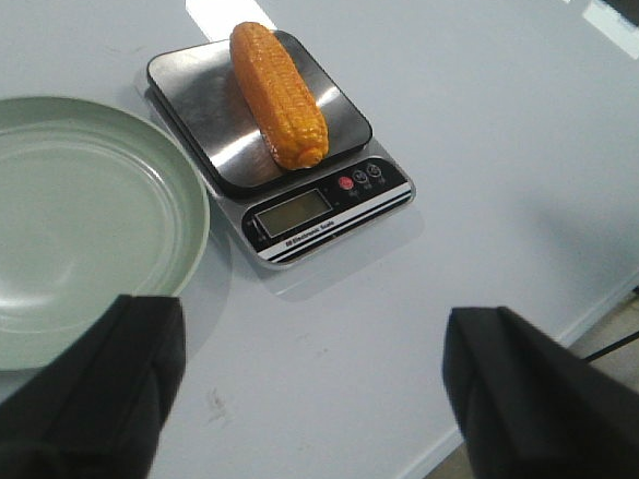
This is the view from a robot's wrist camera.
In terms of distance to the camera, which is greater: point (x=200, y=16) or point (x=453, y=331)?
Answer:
point (x=200, y=16)
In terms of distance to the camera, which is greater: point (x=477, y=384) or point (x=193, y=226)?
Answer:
point (x=193, y=226)
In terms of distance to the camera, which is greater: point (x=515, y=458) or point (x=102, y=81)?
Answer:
point (x=102, y=81)
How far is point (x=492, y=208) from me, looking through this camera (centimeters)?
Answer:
46.0 cm
